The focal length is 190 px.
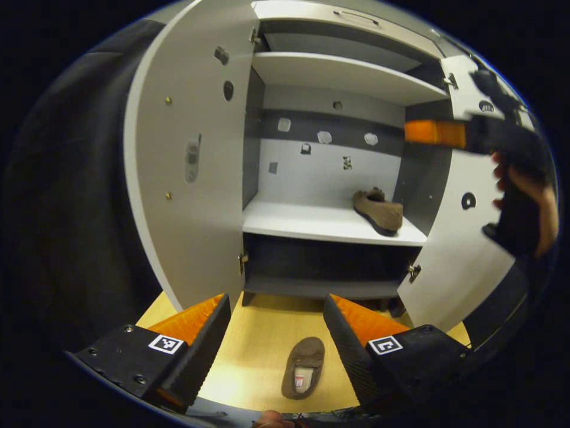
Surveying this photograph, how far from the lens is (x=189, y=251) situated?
18.6 centimetres

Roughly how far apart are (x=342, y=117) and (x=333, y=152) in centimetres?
13.0

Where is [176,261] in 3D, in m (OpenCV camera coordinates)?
(-0.106, 0.052, 0.159)

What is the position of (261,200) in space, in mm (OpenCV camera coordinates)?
(-70, -47, 563)

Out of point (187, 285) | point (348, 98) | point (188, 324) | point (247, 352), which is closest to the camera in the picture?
point (188, 324)

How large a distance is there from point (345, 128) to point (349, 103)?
0.314ft

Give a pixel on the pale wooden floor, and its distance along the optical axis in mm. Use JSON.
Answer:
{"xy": [266, 351], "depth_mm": 336}

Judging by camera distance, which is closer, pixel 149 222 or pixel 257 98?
pixel 149 222

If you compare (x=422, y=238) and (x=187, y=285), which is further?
(x=422, y=238)

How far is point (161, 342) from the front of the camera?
0.06 m

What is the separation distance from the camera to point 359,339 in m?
0.07

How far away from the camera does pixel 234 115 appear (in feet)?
0.85

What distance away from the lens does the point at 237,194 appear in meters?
0.34

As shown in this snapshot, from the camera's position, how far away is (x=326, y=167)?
55.3 cm

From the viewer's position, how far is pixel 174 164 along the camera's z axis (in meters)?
0.14

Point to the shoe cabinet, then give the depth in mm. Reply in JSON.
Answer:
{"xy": [338, 78], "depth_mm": 350}

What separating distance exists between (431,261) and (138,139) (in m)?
0.52

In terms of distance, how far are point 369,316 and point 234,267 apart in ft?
1.01

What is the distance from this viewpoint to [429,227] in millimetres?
367
